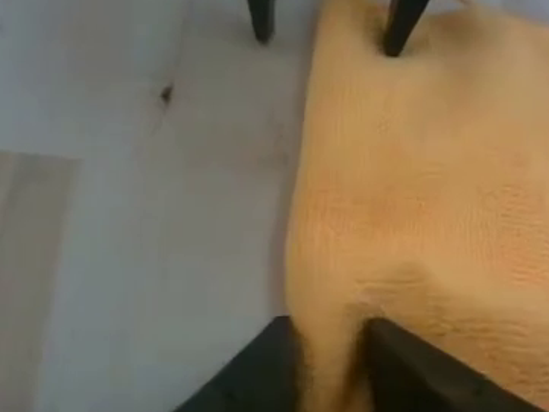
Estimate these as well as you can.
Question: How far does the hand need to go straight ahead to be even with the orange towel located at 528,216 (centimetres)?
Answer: 2.1 cm

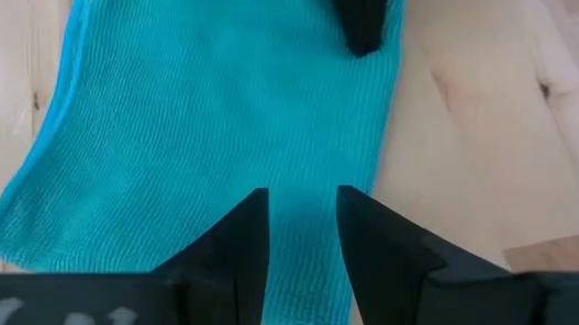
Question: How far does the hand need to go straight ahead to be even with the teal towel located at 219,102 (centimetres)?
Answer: 5.1 cm

